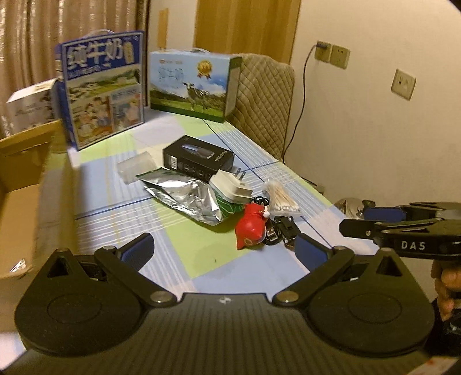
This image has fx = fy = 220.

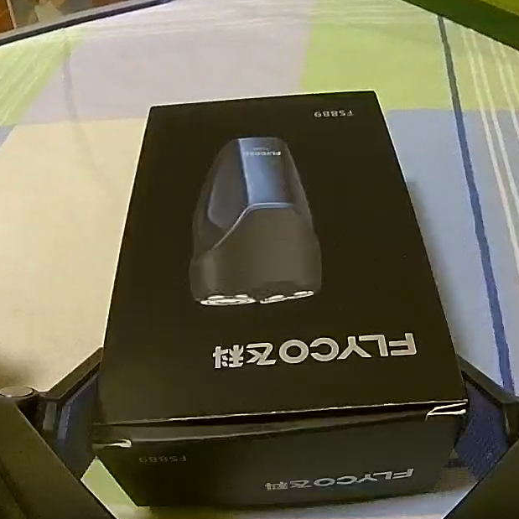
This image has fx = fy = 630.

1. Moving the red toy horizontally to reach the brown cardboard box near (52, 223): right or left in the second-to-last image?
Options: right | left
left
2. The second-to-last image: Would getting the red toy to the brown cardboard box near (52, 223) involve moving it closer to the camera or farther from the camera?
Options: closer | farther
closer
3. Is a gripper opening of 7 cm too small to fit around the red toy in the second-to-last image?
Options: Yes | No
No
